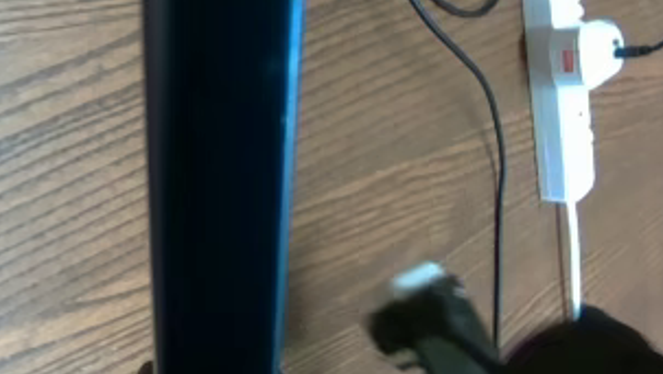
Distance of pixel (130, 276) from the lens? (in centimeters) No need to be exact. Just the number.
34
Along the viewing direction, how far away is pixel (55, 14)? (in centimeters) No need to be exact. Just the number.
29
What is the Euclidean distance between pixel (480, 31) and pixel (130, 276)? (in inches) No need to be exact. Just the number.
14
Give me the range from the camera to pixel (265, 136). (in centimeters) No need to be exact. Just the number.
5
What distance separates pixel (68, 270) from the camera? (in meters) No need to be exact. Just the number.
0.31
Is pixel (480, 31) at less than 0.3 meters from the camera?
No
